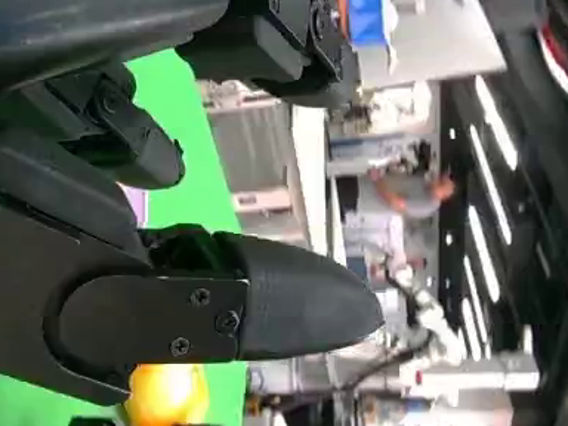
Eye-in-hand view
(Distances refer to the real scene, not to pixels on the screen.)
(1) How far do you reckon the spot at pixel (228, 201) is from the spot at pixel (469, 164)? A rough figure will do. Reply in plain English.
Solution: The distance of the spot at pixel (228, 201) from the spot at pixel (469, 164) is about 517 cm.
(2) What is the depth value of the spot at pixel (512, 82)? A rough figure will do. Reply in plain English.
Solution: Seen from the camera, the spot at pixel (512, 82) lies at a depth of 537 cm.
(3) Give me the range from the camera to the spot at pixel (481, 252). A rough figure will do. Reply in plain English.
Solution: The spot at pixel (481, 252) lies at roughly 572 cm from the camera.
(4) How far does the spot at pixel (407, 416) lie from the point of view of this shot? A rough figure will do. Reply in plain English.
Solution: From where the picture was taken, the spot at pixel (407, 416) is about 331 cm away.
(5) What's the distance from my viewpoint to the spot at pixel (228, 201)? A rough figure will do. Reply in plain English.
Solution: The estimated depth of the spot at pixel (228, 201) from the camera is 78 cm.
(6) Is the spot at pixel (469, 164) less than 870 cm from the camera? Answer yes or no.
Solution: yes
